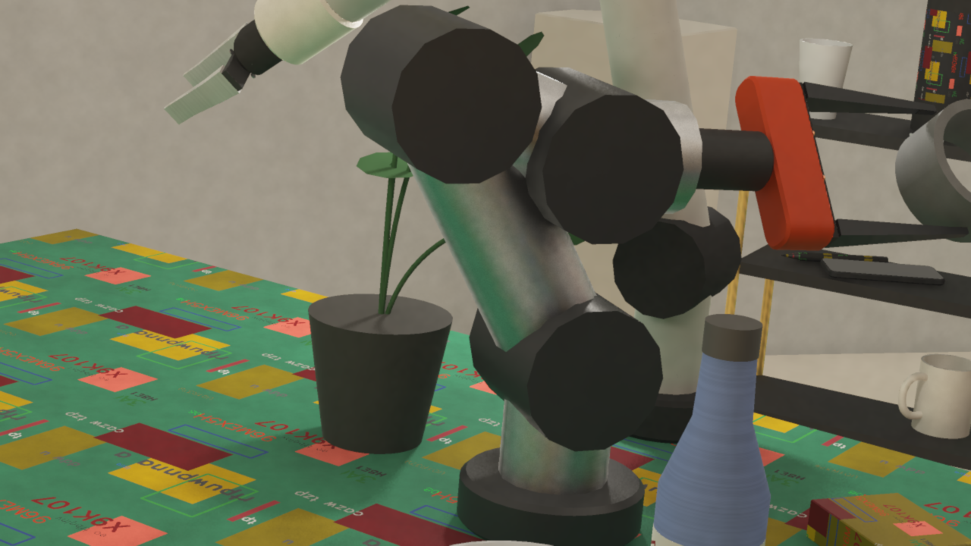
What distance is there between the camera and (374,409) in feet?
4.58

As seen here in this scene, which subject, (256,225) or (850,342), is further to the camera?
(850,342)

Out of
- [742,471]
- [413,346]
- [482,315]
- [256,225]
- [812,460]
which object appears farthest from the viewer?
[256,225]

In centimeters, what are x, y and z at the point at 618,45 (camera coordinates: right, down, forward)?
(10.3, -17.6, 145.7)

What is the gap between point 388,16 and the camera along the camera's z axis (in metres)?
1.21

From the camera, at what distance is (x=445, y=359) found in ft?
5.43

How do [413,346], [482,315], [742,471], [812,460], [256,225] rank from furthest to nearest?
[256,225] → [812,460] → [413,346] → [482,315] → [742,471]

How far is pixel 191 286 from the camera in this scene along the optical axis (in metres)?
1.82

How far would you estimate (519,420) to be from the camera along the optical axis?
1.26m

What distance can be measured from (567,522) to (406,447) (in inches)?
8.52

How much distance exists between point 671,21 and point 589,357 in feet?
1.14

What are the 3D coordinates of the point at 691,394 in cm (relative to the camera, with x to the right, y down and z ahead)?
(16.4, 9.7, 149.9)

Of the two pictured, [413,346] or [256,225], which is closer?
[413,346]

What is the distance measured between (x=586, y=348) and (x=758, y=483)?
0.26 meters

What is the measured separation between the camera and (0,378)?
1509mm

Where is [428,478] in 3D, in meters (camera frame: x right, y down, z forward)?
(-0.041, 0.150, 1.369)

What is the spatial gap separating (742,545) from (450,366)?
679 millimetres

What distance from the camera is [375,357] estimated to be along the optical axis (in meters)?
1.38

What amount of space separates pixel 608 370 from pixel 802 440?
1.135ft

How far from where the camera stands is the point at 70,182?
4072 mm

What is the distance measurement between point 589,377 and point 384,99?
0.761 feet

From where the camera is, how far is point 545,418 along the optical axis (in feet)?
4.01

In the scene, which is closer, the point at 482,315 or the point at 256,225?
the point at 482,315
